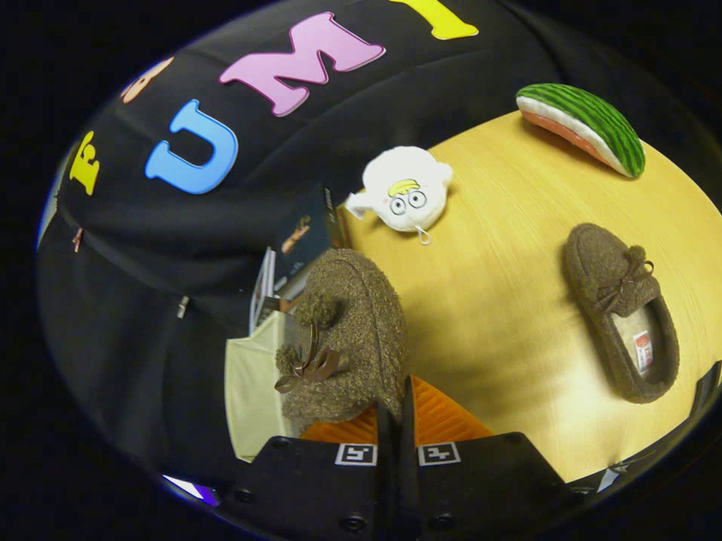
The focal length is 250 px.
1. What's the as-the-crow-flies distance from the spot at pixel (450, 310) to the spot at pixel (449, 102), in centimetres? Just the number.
67.0
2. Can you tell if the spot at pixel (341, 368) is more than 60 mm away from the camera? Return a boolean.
True
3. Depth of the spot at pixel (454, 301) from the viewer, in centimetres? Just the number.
32.5
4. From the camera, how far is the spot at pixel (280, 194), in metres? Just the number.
0.750
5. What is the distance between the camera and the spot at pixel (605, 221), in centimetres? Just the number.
20.2
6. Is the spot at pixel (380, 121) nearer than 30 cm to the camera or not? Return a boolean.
False
